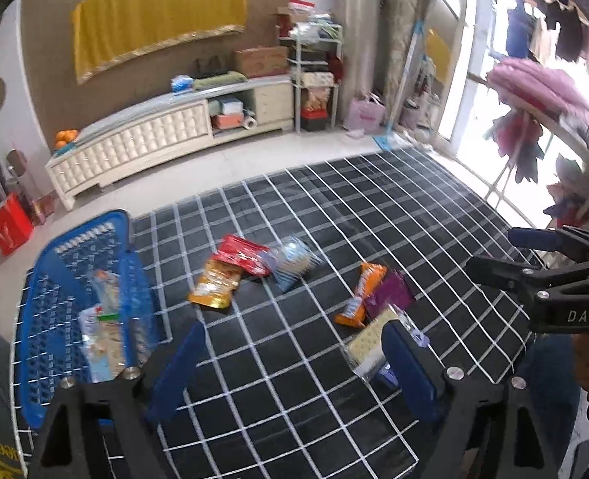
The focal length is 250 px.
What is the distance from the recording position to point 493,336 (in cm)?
27.1

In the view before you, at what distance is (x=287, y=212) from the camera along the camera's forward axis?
44.9 cm

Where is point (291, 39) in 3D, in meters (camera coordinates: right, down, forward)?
(-0.015, -1.328, 1.267)

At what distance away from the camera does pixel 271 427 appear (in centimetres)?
21.5

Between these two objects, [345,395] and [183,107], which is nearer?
[345,395]

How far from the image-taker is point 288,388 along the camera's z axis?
0.248 metres

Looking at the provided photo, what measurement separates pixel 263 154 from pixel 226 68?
0.759m

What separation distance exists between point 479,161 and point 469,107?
418 millimetres

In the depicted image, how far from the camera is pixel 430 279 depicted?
34.9cm

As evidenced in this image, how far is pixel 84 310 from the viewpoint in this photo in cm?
27.8

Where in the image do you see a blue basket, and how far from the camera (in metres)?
[128,255], 0.222 metres

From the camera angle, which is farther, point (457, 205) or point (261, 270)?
point (457, 205)

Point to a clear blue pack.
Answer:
[294, 261]

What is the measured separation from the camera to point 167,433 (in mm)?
196

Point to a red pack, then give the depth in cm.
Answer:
[243,253], 37.3 cm

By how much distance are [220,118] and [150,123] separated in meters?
0.448

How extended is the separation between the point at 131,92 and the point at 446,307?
1.976 m

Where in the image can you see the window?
[460,110]

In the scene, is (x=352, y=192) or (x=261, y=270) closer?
(x=261, y=270)

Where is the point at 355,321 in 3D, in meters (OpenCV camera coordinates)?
(0.075, 0.100, 0.288)

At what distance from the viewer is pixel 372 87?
1659 mm

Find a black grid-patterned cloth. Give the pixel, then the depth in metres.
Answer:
[369, 206], 0.463 metres

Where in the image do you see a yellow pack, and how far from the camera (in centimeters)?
(216, 284), 33.5 centimeters
